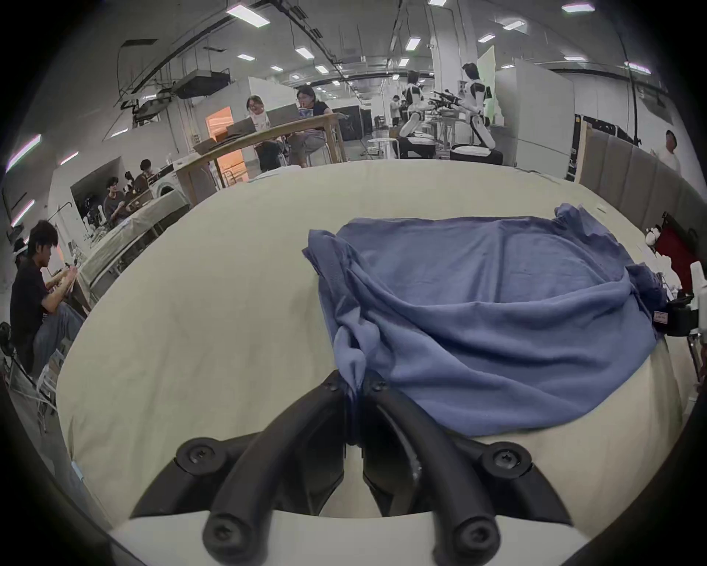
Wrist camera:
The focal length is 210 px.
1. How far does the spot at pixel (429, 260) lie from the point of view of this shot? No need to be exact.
~22 cm
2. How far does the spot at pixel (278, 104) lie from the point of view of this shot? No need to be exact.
~484 cm
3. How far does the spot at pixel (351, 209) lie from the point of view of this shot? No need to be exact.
~39 cm
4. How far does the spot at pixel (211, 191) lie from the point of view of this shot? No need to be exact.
~202 cm
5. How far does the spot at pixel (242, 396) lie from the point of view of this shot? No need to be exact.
~15 cm
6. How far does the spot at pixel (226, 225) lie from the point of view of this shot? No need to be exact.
~46 cm
